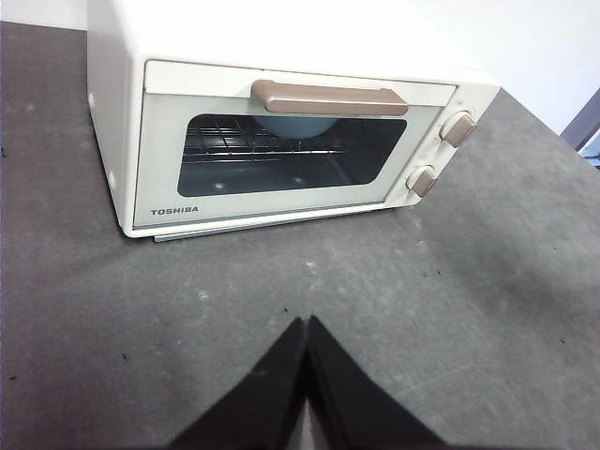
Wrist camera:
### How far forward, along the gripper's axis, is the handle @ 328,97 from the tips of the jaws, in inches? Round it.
Around 9 inches.

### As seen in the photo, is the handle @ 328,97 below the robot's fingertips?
No.

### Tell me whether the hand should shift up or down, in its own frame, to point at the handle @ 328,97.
Up.

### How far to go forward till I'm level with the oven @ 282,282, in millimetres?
Around 283 millimetres.

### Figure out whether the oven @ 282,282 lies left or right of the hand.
Left.

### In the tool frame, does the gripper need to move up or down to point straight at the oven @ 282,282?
Down.

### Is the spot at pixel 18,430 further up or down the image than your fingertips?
Down.

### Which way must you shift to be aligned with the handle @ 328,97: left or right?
Right.

